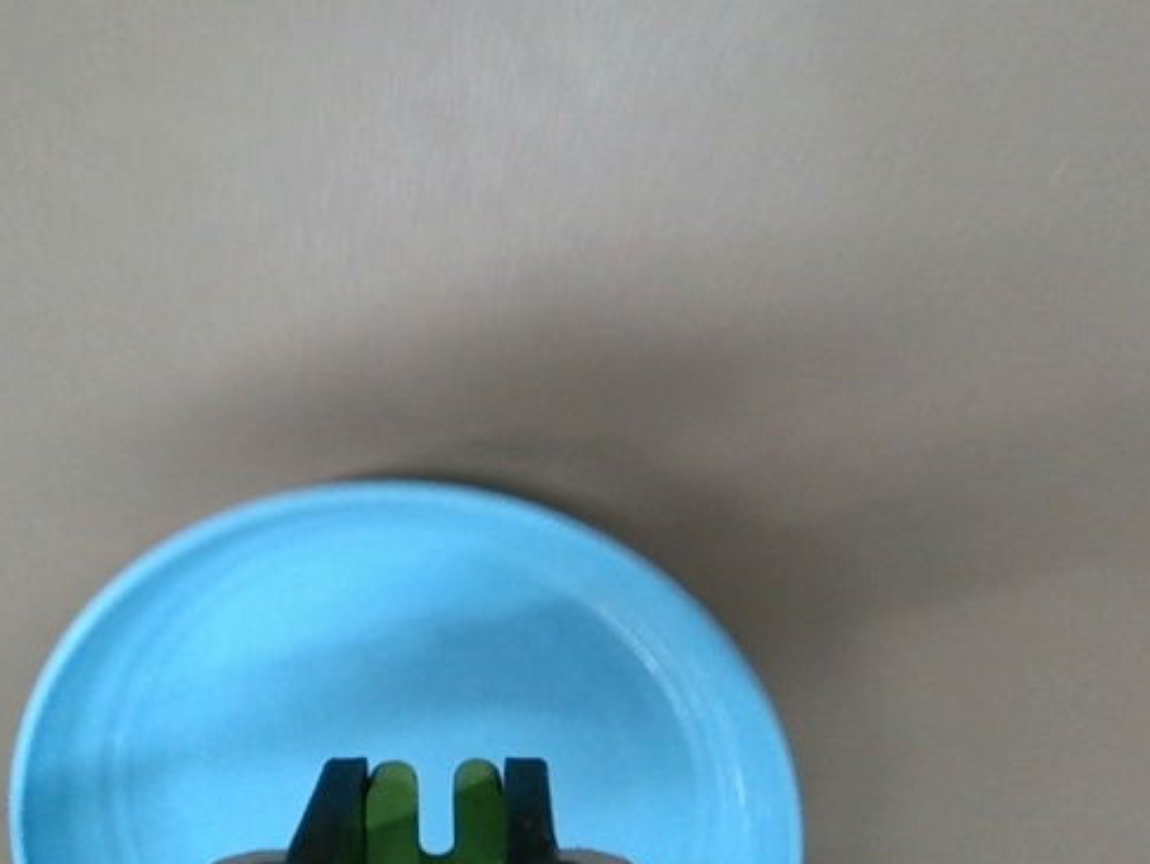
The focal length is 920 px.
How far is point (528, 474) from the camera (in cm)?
23.0
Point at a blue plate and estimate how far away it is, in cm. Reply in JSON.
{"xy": [427, 626], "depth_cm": 23.6}
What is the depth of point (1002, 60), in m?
0.20
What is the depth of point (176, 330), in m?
0.23
